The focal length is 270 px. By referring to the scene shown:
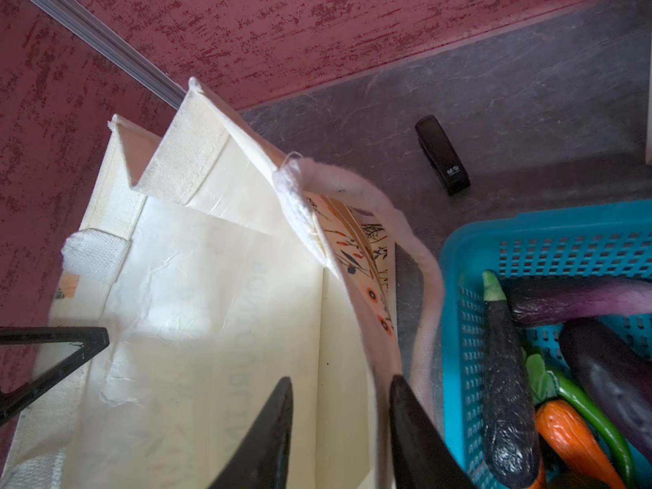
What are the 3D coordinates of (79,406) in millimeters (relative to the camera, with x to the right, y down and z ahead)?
(-187, 115, 220)

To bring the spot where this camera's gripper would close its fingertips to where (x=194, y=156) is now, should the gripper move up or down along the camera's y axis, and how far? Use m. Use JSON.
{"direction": "up", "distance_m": 0.104}

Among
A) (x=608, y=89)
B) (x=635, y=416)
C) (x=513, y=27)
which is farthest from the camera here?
(x=513, y=27)

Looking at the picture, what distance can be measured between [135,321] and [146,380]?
48mm

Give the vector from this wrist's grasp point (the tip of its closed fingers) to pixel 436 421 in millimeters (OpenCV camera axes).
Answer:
(116, 130, 199)

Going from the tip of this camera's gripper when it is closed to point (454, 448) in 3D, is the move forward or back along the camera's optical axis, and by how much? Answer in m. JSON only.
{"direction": "forward", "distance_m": 0.109}

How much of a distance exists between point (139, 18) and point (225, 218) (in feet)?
1.662

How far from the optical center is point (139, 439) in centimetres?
22.7

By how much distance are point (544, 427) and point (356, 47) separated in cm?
54.7

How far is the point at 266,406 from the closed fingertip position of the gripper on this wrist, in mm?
25

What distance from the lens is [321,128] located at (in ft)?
1.661

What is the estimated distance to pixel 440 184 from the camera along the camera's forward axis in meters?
0.367

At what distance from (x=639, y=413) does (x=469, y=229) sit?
0.175 m

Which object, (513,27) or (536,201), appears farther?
(513,27)

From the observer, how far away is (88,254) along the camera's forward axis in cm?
22.4

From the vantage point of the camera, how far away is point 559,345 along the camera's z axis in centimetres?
24.9

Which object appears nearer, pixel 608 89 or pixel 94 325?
pixel 94 325

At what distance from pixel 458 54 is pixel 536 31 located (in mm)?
97

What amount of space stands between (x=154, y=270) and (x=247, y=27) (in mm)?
436

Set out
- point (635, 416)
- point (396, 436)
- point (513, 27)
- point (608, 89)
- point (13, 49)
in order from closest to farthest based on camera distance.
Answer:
point (396, 436)
point (635, 416)
point (608, 89)
point (513, 27)
point (13, 49)

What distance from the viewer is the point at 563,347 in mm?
243

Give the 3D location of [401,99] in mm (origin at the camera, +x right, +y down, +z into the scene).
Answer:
(124, -220, 434)

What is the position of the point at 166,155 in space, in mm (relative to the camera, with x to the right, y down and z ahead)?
(-104, -55, 183)

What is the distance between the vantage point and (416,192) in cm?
38.2

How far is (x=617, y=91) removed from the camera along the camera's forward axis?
11.51 inches

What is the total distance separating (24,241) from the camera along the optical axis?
46.3cm

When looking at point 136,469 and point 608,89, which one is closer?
point 136,469
